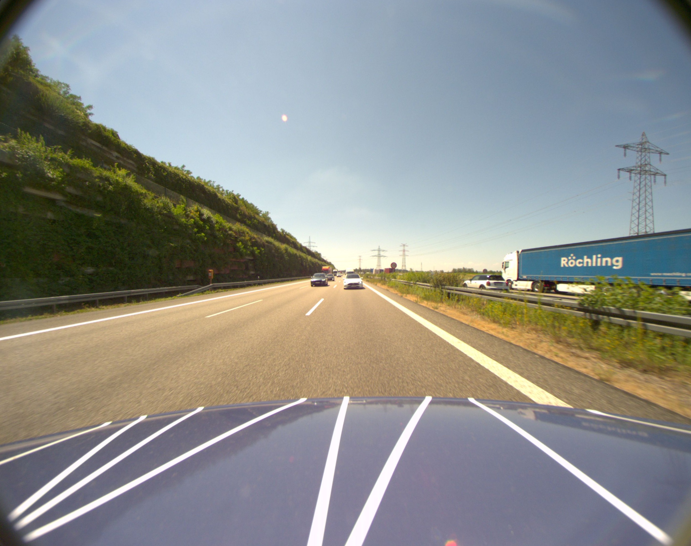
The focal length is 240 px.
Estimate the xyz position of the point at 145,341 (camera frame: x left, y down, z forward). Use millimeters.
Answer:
(5229, 1718, 6310)

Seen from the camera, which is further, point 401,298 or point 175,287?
point 175,287

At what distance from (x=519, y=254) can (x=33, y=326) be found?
32.6 metres

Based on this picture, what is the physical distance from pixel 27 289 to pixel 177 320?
874 centimetres

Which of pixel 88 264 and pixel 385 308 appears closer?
pixel 385 308

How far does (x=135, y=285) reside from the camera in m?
17.8

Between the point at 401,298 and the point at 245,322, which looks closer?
the point at 245,322

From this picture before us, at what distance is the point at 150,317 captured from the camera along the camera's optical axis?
1013 centimetres

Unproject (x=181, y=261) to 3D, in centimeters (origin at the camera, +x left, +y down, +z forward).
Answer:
(1575, -132, 2317)

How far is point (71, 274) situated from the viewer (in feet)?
44.9

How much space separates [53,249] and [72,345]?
11.5 m

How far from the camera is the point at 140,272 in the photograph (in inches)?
715

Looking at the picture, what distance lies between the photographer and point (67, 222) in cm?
1421

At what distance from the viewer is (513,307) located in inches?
257

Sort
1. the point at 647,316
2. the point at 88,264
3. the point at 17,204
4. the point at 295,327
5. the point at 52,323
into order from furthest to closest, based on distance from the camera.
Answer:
the point at 88,264, the point at 17,204, the point at 52,323, the point at 295,327, the point at 647,316

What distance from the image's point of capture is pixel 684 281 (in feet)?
39.9

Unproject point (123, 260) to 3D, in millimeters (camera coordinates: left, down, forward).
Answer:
(15352, -1046, 16700)

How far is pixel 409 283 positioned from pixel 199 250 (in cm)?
2190

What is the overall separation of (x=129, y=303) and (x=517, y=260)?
32477 mm

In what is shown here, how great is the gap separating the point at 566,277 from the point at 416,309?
643 inches

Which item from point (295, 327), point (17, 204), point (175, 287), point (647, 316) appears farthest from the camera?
point (175, 287)

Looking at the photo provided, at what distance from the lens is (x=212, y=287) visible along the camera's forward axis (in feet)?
73.4

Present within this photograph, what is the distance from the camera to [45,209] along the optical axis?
1315 centimetres
